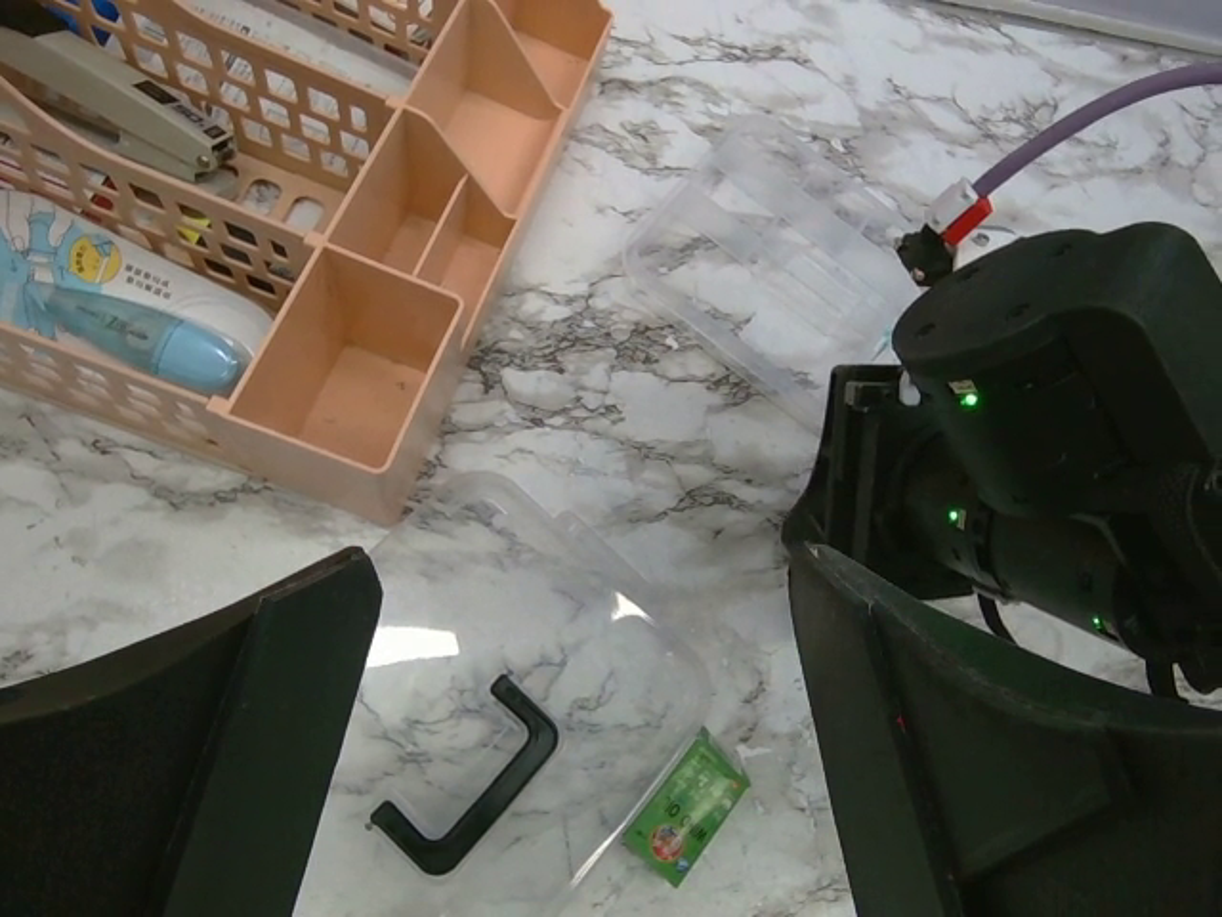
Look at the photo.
**What distance is the green packet at <701, 791> from the camera at?
A. 54.2 centimeters B. 33.7 centimeters**
B

**What gripper opening do I need for the green packet at <701, 791>? Report lengths in cm.**
3.3 centimeters

**how long is the green packet at <701, 791> actually, not in the image
A. 1.4 centimeters B. 5.7 centimeters C. 3.6 centimeters D. 2.2 centimeters**
B

**Camera distance of the black handle at <440, 858>?
A. 46.4 centimeters B. 19.9 centimeters C. 70.9 centimeters D. 30.4 centimeters**
D

